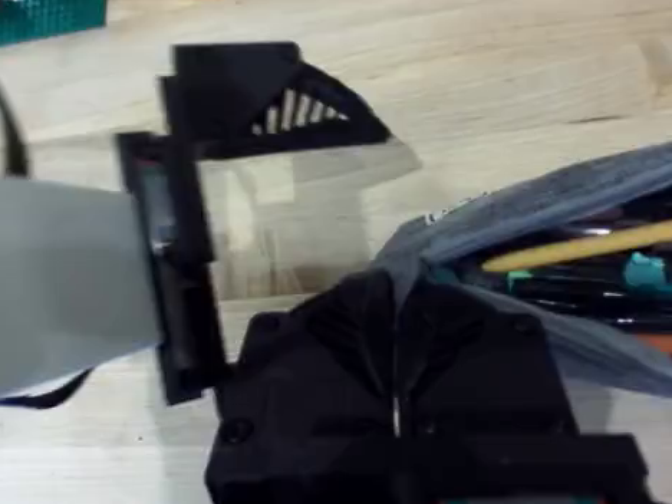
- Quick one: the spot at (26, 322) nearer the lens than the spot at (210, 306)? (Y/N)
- Y
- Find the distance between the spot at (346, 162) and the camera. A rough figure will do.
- approx. 35cm
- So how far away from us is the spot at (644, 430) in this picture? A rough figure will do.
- approx. 26cm
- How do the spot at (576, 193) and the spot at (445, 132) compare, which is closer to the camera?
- the spot at (576, 193)
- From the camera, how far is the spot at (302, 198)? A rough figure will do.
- approx. 35cm
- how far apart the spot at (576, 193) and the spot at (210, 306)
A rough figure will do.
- approx. 15cm
